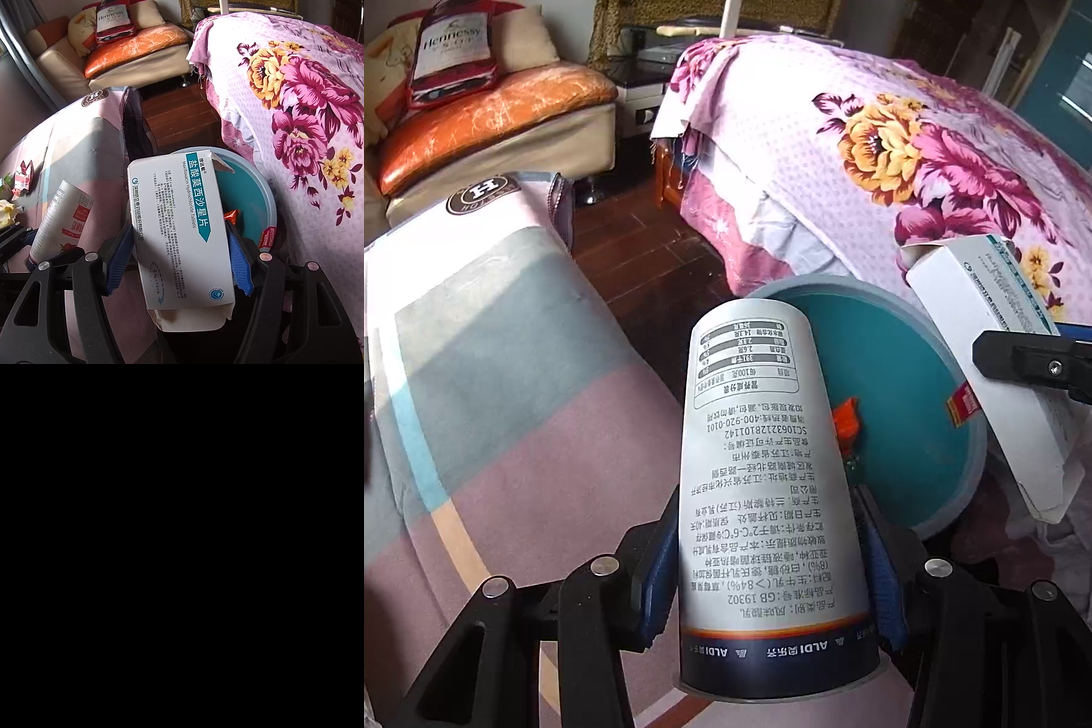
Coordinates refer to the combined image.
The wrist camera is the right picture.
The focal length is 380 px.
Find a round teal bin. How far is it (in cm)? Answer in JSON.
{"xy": [903, 371], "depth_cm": 37.3}
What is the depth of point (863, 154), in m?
0.339
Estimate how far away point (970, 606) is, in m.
0.060
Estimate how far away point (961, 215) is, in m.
0.308
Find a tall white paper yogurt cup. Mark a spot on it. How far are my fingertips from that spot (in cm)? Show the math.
Where the fingertips would meet: at (768, 500), depth ≈ 13.1 cm
Tall white paper yogurt cup: at (767, 469), depth ≈ 8.8 cm
Forward = object depth − fingertip depth = 8.8 − 13.1 = -4.3 cm
Right of the fingertips ≈ 0.0 cm
Down from the fingertips ≈ -1.9 cm
Straight-line distance = √(forward² + right² + down²) = √((-4.3)² + 0.0² + (-1.9)²) = 4.7 cm
